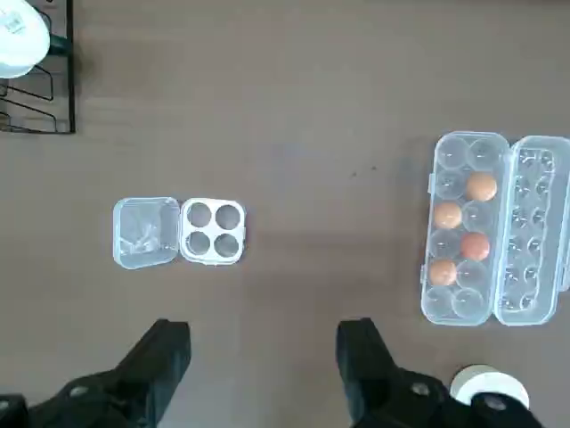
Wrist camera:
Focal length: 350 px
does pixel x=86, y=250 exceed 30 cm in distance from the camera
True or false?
True.
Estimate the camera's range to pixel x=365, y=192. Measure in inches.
Roughly 22.4 in from the viewpoint.
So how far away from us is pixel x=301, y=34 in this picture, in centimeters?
Around 54.3 cm.
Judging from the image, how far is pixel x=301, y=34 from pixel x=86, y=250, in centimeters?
I get 51.2 cm.
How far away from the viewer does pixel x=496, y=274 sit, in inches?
Looks like 21.3 in.
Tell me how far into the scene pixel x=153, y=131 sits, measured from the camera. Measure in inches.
I'd say 22.4 in.
